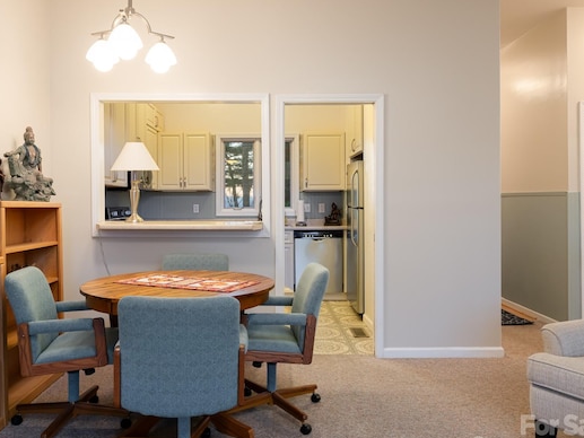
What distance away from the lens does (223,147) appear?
5794 mm

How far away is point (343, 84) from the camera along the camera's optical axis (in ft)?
11.1

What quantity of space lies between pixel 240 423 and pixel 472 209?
233 cm

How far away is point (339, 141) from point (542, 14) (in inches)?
97.8

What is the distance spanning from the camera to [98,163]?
3359 millimetres

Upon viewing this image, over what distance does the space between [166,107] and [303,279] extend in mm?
3979

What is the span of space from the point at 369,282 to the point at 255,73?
2.09 meters

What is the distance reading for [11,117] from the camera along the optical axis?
2811 mm

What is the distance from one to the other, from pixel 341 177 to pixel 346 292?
1457 millimetres

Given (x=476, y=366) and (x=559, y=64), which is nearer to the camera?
(x=476, y=366)

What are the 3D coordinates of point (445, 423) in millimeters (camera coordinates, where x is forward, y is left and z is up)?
(2416, -823, -1101)

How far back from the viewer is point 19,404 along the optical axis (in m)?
2.43

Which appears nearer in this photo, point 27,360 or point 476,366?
point 27,360

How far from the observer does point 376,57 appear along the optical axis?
11.1 feet

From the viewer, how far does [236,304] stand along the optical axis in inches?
66.5

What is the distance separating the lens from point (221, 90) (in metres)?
3.33

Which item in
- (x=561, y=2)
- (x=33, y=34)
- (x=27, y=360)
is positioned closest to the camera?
(x=27, y=360)

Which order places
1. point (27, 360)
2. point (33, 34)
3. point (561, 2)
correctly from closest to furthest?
point (27, 360) → point (33, 34) → point (561, 2)

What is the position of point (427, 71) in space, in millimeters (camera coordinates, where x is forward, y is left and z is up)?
(3384, -1036, 1131)

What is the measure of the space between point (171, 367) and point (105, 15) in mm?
2856

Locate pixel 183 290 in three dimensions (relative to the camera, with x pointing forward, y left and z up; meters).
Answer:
(2.24, 0.56, -0.37)

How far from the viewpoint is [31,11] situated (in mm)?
3026

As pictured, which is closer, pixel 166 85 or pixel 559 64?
pixel 166 85
